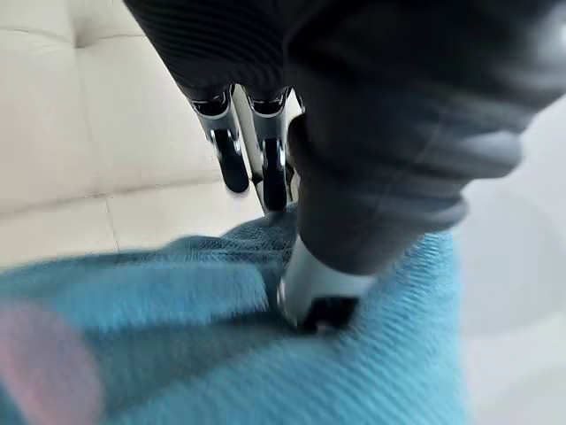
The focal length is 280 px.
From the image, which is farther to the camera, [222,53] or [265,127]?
[265,127]

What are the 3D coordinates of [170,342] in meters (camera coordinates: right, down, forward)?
(-0.037, 0.035, 0.086)

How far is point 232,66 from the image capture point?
8.3cm

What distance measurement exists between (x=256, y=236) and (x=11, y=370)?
3.36 inches

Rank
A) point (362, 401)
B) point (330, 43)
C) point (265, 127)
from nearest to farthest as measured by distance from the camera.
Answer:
point (330, 43) < point (362, 401) < point (265, 127)

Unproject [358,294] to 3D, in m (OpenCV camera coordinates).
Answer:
(0.021, 0.020, 0.084)

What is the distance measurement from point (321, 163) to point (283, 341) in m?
0.054

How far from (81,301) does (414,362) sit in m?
0.106

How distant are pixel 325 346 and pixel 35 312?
9.4 cm

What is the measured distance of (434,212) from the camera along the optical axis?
6.2cm

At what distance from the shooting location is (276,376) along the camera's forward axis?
0.241 feet

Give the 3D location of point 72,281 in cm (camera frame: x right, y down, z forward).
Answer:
(-7.7, 1.9, 9.9)

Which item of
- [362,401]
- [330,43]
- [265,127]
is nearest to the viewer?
[330,43]

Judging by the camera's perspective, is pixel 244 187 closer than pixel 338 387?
No

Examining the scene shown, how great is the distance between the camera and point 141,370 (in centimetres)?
8.0

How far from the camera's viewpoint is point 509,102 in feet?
0.151

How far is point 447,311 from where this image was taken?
8.9cm

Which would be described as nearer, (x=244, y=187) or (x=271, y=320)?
(x=271, y=320)

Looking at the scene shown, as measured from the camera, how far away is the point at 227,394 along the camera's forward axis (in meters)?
0.071

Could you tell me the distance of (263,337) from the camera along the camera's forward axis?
85 millimetres

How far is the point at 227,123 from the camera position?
0.155m

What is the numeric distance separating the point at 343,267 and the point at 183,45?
0.076 meters
